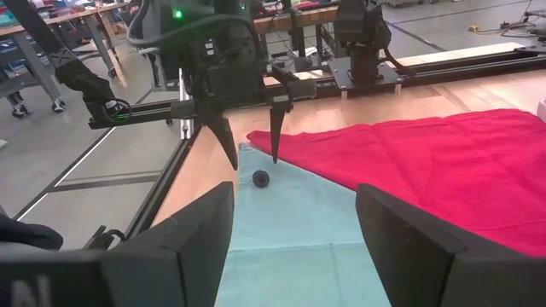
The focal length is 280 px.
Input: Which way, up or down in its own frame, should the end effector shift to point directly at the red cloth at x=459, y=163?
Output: Move down.
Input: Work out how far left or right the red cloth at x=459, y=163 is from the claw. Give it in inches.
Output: About 8.9 in to the right, I think.
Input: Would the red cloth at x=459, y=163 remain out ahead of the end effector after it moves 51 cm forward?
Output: no
